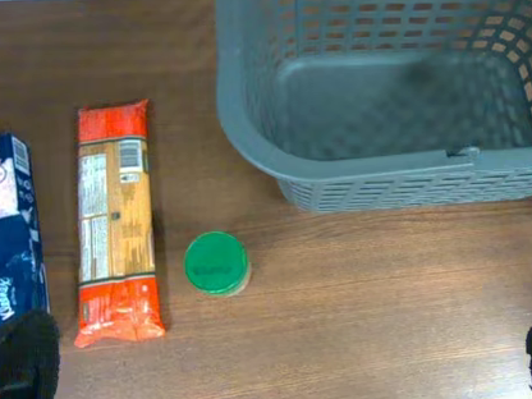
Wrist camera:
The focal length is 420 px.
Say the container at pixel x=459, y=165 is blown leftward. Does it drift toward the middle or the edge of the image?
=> The middle.
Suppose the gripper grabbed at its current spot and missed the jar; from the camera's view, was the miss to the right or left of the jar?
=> Right.
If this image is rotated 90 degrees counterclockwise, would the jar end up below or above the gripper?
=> Below.
